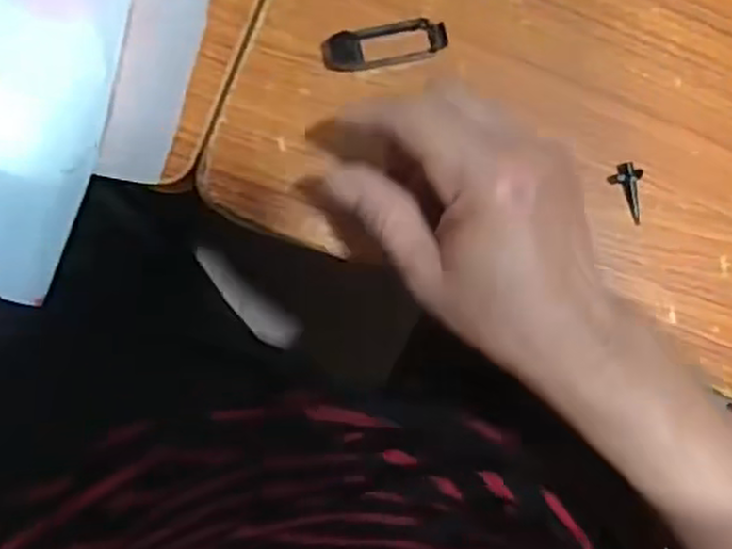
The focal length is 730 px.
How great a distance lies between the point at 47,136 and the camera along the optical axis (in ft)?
1.085

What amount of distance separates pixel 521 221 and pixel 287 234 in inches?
5.26

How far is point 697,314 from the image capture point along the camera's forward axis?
0.356 m

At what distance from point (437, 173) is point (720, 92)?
0.653ft

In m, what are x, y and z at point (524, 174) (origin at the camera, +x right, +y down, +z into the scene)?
(0.056, -0.035, 0.254)

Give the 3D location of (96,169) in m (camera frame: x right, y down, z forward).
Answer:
(-0.118, -0.047, 0.344)

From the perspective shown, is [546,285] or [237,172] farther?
[237,172]

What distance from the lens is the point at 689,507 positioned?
0.923ft

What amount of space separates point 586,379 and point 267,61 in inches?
8.24

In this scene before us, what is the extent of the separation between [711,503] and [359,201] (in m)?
0.184

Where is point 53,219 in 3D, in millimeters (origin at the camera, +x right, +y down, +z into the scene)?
(-134, -24, 337)

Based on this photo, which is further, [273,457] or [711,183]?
[273,457]

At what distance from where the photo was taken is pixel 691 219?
35.8cm

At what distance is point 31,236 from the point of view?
0.333 metres

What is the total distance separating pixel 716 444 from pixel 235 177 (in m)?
0.242

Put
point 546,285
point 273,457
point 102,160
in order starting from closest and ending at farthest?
point 546,285 → point 102,160 → point 273,457

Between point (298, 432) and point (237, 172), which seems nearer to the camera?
point (237, 172)

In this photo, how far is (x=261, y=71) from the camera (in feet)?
1.165

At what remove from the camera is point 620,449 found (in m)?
0.279

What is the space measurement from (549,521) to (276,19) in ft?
0.934

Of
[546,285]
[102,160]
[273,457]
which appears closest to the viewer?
[546,285]

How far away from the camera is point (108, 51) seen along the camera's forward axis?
33.3 cm

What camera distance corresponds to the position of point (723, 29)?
1.195 feet
